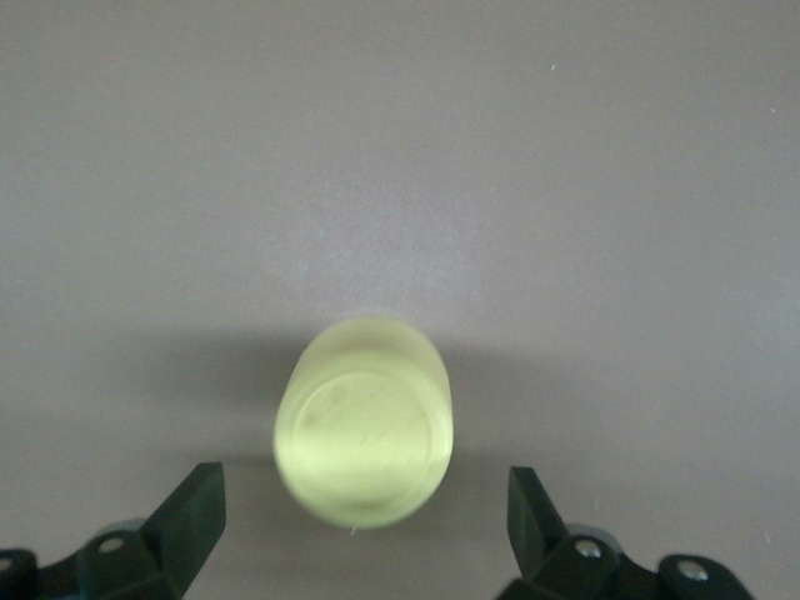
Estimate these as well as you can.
Is the yellow cup at (365, 413) left or right of the gripper, and by how much?
Left by 0.1 centimeters.

Up or down in my own frame, to aim at the yellow cup at (365, 413)?
Up.

What's the distance to the yellow cup at (365, 413) from the camera position?
About 15.1 centimeters.

